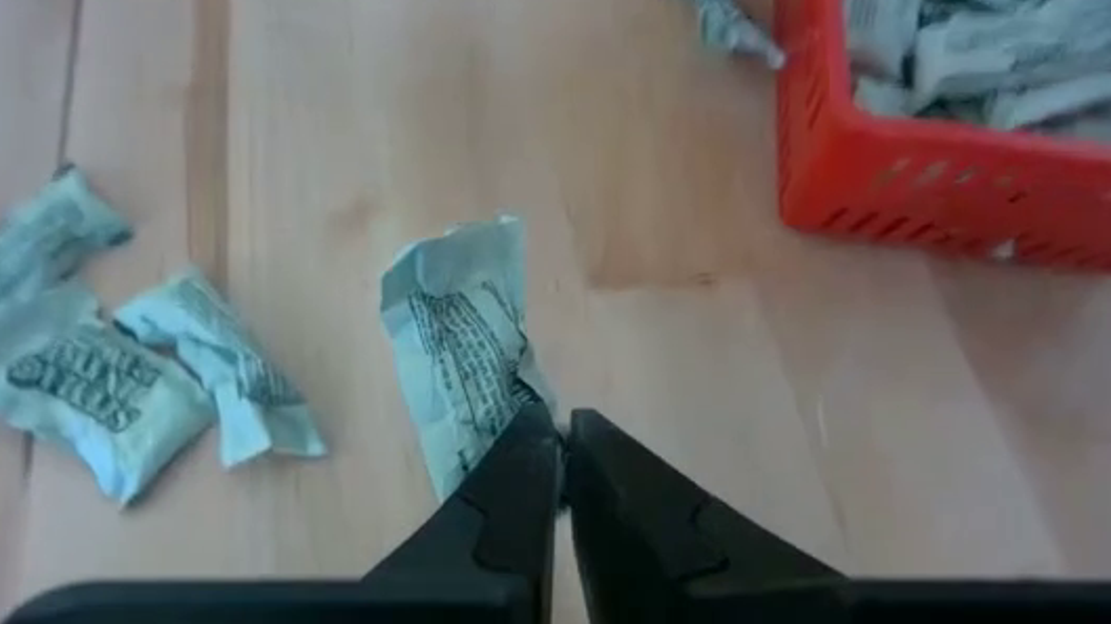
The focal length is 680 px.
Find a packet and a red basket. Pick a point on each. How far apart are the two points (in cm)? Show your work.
Packet: at (179, 316), depth ≈ 15.2 cm
Red basket: at (939, 185), depth ≈ 14.2 cm
Difference across the image ≈ 16.7 cm
Depth difference = 15.2 - 14.2 = 1.0 cm
Straight-line distance = √(difference across the image² + depth difference²) = √(16.7² + 1.0²) = 16.7 cm
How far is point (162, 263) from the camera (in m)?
0.17
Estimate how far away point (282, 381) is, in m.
0.15
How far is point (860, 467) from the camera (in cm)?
15.4
